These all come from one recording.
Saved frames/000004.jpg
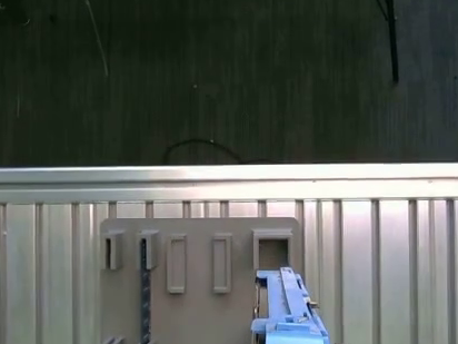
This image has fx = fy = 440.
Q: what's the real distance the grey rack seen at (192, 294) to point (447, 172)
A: ~292mm
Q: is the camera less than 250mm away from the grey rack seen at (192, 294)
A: Nope
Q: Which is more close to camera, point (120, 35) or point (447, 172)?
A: Point (447, 172)
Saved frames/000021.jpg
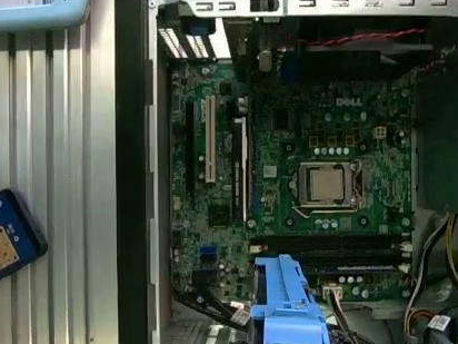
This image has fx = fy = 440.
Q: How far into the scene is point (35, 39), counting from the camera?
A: ~484mm
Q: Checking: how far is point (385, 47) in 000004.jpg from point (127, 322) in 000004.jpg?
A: ~1061mm
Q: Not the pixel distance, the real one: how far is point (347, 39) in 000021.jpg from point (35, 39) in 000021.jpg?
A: ~345mm
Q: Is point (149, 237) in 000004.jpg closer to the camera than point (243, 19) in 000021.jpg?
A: Nope
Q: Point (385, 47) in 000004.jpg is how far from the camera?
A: ~1214mm
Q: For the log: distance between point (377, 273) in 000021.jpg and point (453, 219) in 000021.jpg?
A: ~91mm
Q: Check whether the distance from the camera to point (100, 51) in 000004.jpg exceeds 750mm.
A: Yep
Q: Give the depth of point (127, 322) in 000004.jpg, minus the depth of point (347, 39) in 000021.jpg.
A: 154mm
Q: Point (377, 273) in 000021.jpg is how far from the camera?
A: ~430mm
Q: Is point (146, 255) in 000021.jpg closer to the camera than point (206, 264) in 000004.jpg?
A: Yep
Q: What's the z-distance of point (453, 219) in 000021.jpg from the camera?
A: ~416mm
